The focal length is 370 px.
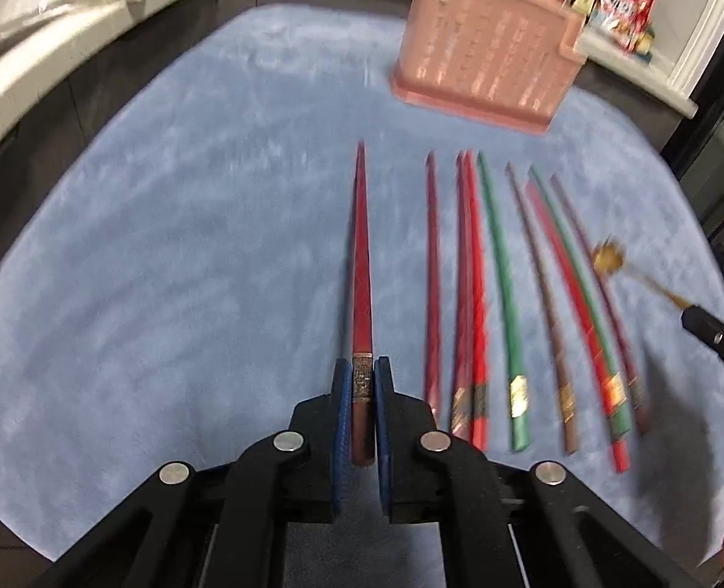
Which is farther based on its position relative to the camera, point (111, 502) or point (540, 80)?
point (540, 80)

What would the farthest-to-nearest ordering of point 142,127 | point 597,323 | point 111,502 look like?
point 142,127 → point 597,323 → point 111,502

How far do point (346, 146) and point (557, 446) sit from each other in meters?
0.252

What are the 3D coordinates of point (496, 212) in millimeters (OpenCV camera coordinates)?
(101, -61, 264)

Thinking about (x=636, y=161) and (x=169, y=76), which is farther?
(x=636, y=161)

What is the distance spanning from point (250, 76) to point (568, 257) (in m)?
0.334

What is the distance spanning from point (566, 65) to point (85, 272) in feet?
1.459

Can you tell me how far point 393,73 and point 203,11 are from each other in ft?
1.750

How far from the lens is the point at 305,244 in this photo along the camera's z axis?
0.216m

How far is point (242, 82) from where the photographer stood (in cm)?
30.4

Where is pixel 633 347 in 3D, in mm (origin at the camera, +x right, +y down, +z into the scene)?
(204, 43, 226)

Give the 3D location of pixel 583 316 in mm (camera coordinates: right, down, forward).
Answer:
(154, 17, 228)

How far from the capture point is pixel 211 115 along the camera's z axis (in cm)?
26.8

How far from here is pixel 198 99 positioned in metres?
0.279

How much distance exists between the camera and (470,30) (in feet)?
0.864

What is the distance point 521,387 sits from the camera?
189 millimetres

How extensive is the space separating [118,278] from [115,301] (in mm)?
15

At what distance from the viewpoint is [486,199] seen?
0.885ft

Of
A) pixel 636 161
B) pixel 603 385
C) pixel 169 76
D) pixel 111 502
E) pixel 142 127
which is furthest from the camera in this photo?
pixel 636 161

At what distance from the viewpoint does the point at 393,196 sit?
0.827 feet

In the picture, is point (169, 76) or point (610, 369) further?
point (169, 76)

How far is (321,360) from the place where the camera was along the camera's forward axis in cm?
18.2

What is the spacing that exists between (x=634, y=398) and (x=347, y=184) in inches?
9.93
